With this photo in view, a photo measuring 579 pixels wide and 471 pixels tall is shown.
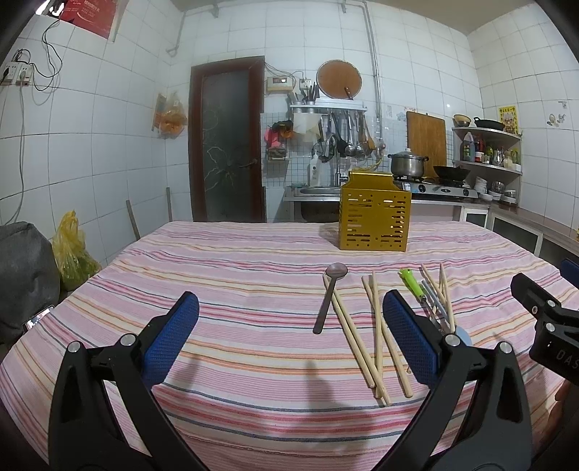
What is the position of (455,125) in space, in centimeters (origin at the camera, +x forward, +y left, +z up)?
(151.0, -157.4, 100.6)

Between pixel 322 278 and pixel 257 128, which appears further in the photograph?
pixel 257 128

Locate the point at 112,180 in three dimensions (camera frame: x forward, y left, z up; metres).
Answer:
(1.047, 1.104, 0.313)

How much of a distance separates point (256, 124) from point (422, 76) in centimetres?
159.0

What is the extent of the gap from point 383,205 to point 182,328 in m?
0.429

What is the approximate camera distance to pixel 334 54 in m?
1.401

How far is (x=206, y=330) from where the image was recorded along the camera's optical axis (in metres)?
0.222

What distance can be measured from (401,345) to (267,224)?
578mm

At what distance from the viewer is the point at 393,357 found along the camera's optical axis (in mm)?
177

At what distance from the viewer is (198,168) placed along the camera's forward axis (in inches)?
67.84

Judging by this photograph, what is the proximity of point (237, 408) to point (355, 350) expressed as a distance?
4.96 inches

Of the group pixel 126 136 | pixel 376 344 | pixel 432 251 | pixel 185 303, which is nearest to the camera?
pixel 185 303

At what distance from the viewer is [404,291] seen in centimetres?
29.1

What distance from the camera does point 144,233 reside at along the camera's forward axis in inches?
56.27

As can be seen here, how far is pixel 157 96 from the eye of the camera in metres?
1.376

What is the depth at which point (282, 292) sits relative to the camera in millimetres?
309

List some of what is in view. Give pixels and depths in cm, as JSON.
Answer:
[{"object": "table", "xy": [217, 261], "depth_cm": 40.1}]

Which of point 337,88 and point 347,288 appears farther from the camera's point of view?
point 337,88
